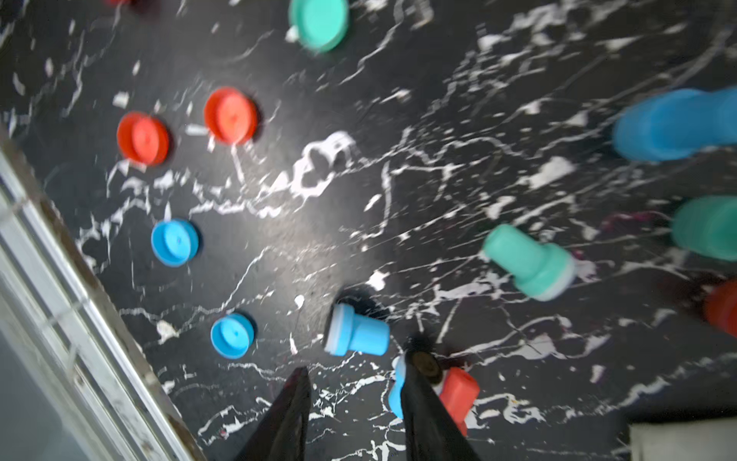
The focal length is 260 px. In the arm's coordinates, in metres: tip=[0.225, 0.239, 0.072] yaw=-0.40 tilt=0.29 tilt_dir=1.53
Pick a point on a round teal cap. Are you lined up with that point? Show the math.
Round teal cap: at (318, 18)
Where the gripper would land: (370, 302)
Gap right in the image ≈ -0.027 m
Gap up in the image ≈ 0.141 m
Image right, in the arm's axes = (cos(yaw), sin(yaw)) = (cos(-0.40), sin(-0.40)) = (0.921, -0.389)
Image up, in the arm's axes = (-sin(yaw), cos(yaw)) = (0.389, 0.921)
Move = gap right * image right + gap up * image up = -0.027 * (0.921, -0.389) + 0.141 * (0.389, 0.921) = (0.030, 0.140) m
New position = tip + move = (0.225, 0.239) + (0.030, 0.140) = (0.255, 0.379) m
Distance to move = sqrt(0.030^2 + 0.140^2) = 0.143 m
Lined up (within 0.02 m)? 0.143 >= 0.02, so no
